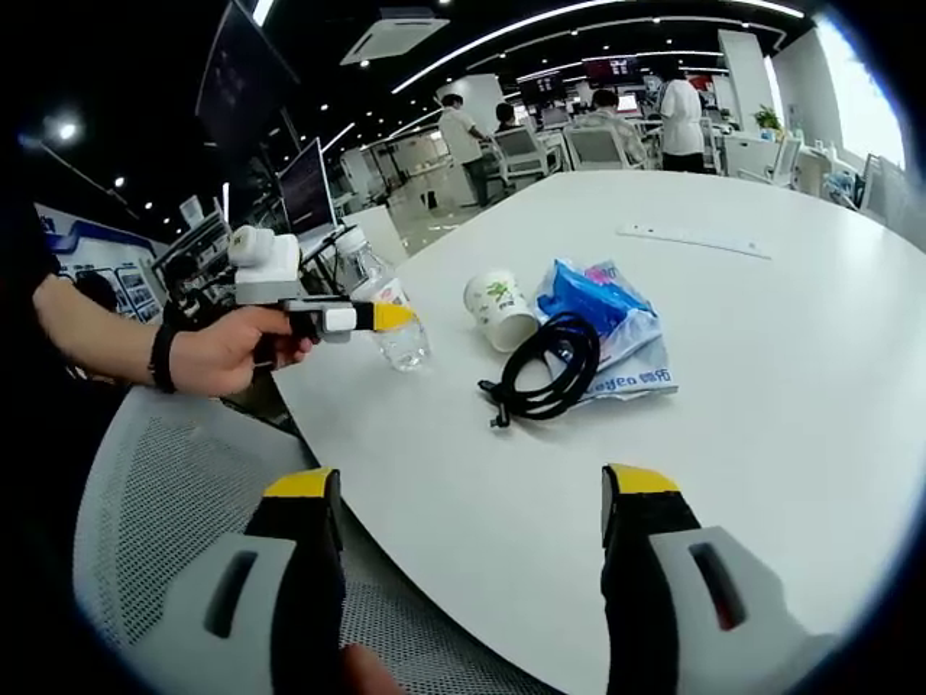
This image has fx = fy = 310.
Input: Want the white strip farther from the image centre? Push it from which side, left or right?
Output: Left.
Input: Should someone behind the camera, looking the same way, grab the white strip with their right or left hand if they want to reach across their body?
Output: Left.
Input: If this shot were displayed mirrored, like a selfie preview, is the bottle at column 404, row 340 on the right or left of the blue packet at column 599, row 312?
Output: Right.
